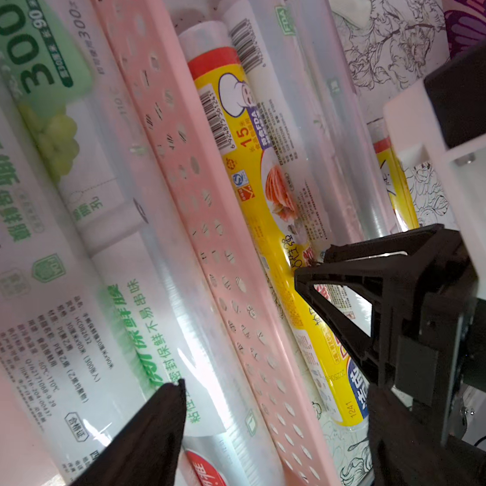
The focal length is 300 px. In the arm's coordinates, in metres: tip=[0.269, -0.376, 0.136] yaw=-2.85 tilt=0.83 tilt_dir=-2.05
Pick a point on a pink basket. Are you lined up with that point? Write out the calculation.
Pink basket: pixel (202, 208)
Going straight down, the gripper lands at: (192, 347)
Gap right in the picture ≈ -0.005 m, after correcting for the viewing angle (in raw pixels, the point is right of the landing spot)
Gap up in the picture ≈ 0.065 m
Picture right, in the arm's axes = (cos(yaw), sin(yaw)) = (cos(-2.85), sin(-2.85)) = (-0.958, -0.287)
Picture up, in the arm's axes = (-sin(yaw), cos(yaw)) = (0.287, -0.958)
Move = gap right · picture right + gap up · picture up = -0.005 · (-0.958, -0.287) + 0.065 · (0.287, -0.958) = (0.023, -0.061) m
Goal = tip + move = (0.269, -0.376) + (0.023, -0.061) = (0.292, -0.437) m
Length of the move = √(0.023² + (-0.061)²) = 0.065 m
Lined up (within 0.02 m)? 0.065 ≥ 0.02, so no
